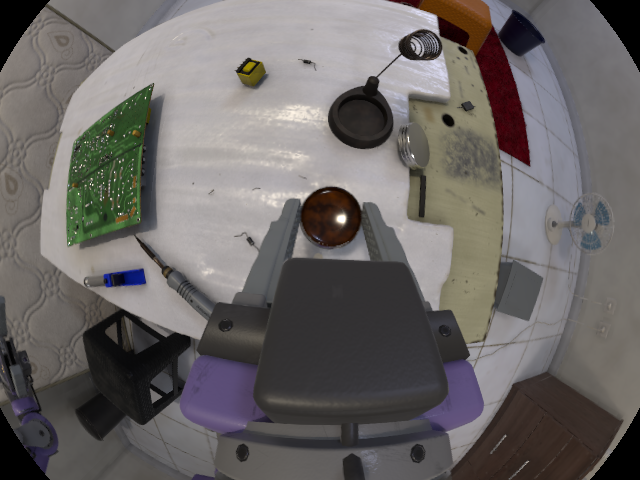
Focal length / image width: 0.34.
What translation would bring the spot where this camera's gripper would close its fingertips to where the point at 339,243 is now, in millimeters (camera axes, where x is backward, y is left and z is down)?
(-2, -6, 26)

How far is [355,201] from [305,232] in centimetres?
4.5

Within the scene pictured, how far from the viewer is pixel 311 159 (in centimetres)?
21.7

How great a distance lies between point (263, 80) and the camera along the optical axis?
0.214 metres

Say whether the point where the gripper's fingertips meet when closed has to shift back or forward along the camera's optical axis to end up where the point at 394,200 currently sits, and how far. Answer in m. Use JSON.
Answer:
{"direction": "forward", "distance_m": 0.050}

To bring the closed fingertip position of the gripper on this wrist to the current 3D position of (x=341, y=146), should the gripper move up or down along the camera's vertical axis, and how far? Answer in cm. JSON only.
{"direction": "up", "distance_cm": 7.6}

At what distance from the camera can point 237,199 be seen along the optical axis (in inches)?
8.63

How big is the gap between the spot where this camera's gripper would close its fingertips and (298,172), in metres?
0.076

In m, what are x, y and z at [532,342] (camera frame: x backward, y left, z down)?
(-0.680, -1.156, 0.558)

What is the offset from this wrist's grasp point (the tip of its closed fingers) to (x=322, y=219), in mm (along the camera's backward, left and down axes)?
(-7, 7, 7)

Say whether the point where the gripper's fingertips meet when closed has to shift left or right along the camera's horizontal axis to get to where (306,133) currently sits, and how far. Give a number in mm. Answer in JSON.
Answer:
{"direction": "left", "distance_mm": 23}

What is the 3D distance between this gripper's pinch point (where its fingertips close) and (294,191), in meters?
0.068

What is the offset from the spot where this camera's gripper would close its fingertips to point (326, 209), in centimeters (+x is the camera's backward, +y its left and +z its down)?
(-0.7, 0.4, -0.1)

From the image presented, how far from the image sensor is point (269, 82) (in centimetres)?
21.4

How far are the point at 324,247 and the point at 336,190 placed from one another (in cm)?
4.6

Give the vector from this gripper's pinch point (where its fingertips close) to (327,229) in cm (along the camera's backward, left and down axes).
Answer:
(-0.6, 0.3, 1.5)

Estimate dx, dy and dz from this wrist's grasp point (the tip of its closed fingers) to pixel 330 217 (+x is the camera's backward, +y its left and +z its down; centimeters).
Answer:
(-0.7, 0.0, 0.5)

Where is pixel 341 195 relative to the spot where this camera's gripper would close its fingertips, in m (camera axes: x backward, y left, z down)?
(-0.005, -0.008, -0.012)

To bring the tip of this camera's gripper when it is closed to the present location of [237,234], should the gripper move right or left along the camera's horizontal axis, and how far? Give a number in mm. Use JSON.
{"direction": "left", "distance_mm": 97}

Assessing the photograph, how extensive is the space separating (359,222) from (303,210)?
0.044 metres
